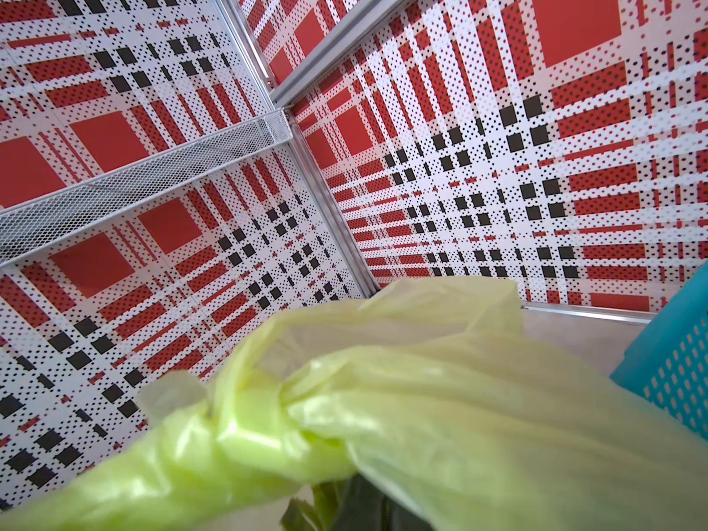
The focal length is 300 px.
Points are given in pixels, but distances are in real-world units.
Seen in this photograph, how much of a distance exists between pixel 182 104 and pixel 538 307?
2.347 feet

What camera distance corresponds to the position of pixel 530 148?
0.368m

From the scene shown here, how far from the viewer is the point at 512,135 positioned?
0.373m

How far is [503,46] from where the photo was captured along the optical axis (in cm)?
32.6

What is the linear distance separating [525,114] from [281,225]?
50.4 centimetres

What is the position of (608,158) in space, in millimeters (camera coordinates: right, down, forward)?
(299, -117, 318)

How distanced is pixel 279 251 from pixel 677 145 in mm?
645

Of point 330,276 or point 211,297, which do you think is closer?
point 211,297

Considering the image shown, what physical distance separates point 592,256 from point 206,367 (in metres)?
0.675

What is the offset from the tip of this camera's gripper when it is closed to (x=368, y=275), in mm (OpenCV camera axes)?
(32, -24, 699)

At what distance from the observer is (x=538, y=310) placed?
17.37 inches

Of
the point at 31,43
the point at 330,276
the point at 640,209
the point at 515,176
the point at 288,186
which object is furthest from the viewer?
the point at 330,276

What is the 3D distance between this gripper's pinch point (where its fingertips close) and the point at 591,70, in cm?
39.0

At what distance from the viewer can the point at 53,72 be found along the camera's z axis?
474 mm

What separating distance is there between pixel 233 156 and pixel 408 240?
371 mm

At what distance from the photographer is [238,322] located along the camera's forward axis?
2.061ft

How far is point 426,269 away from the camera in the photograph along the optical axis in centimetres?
63.6

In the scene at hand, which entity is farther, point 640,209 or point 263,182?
point 263,182

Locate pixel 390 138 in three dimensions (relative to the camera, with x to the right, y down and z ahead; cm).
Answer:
(6.6, -20.5, 50.9)

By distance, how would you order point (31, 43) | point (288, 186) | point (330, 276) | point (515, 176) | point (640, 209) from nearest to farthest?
point (640, 209)
point (515, 176)
point (31, 43)
point (288, 186)
point (330, 276)

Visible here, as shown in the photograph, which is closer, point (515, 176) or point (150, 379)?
point (515, 176)

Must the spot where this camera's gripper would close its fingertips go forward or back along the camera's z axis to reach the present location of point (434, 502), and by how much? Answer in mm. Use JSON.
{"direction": "back", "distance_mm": 25}

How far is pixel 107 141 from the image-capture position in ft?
1.668

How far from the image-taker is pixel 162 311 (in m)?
0.553

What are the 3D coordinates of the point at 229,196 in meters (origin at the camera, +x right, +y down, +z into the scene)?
(-0.242, -0.127, 0.615)

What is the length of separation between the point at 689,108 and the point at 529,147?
0.149 m

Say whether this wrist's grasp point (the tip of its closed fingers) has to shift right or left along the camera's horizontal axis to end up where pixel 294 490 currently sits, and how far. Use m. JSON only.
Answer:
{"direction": "left", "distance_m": 0.028}
